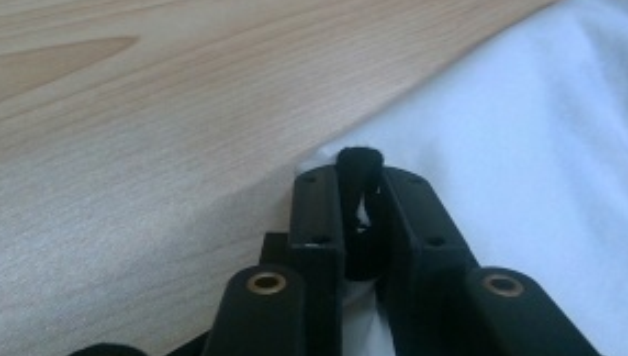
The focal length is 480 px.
The spot at (148, 89): more than 9.7 cm from the lens or not?
Yes.
camera to the black-trimmed cloth near (356, 172) distance pls
9.7 cm.
Distance between the spot at (271, 264) and the black-trimmed cloth near (356, 172) please
3.3 cm.
What's the distance from my viewpoint to the spot at (427, 31)?
15.3 cm.
